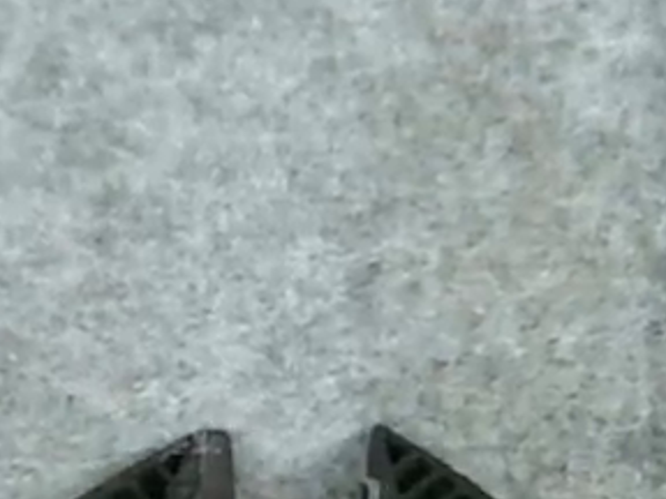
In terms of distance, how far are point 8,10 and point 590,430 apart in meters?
0.081

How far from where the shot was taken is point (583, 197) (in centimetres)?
11.7

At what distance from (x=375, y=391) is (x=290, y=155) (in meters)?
0.029

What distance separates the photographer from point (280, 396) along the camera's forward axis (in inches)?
4.69

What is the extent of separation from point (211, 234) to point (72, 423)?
27mm

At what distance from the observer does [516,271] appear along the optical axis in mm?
118

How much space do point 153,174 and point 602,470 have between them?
0.212ft

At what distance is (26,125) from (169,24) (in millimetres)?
18

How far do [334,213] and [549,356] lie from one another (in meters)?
0.031

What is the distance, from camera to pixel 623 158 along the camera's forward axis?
11.6cm

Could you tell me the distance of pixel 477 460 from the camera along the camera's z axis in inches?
4.93

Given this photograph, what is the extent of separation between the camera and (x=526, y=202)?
0.380ft

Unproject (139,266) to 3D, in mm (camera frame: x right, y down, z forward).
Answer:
(-21, 2, 112)

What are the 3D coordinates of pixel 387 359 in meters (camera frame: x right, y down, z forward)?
(0.006, 0.012, 0.119)

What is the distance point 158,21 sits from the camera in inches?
4.13

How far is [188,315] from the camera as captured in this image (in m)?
0.115

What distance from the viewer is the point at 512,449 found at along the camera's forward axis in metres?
0.126

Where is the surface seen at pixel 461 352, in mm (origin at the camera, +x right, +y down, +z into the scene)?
(15, 12, 120)
